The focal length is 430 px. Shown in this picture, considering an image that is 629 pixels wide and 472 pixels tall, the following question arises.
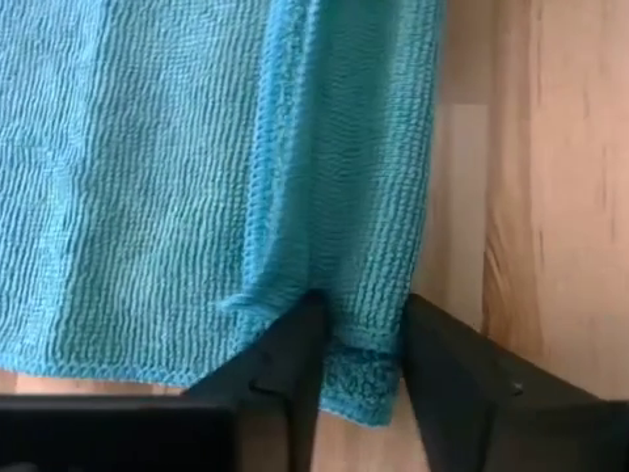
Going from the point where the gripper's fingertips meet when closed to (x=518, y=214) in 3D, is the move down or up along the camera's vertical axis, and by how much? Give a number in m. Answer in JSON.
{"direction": "up", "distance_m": 0.025}

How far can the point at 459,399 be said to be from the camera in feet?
0.226

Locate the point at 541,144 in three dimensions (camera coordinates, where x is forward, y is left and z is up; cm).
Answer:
(9.5, -5.2, 2.1)

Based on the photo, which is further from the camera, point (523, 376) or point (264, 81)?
point (264, 81)

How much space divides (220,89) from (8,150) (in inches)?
2.37

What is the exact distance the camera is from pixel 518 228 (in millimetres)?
94

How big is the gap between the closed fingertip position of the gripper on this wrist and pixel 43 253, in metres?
0.084

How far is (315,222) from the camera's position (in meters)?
0.097

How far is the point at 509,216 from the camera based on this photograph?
3.74 inches

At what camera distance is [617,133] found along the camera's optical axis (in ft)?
0.297

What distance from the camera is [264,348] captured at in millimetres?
74

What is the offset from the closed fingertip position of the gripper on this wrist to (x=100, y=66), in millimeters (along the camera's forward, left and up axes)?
(0, 68, 63)

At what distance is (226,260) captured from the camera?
0.101 m

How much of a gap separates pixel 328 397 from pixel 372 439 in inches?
0.59

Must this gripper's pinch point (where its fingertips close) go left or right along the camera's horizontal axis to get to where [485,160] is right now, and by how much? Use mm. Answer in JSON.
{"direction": "right", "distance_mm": 26}

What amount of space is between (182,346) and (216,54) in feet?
0.234

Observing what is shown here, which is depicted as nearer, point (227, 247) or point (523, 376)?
point (523, 376)

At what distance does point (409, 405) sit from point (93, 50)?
11.6 centimetres

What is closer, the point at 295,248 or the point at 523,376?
the point at 523,376

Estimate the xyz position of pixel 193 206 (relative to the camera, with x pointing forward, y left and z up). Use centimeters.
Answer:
(10.3, 2.9, 0.7)

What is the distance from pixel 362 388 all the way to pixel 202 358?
0.038 m

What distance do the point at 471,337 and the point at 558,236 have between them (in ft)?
0.112

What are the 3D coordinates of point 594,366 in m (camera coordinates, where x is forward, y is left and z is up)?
(0.089, -0.061, -0.028)

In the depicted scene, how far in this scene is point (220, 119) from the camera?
0.340 ft

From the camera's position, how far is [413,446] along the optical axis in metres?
0.095
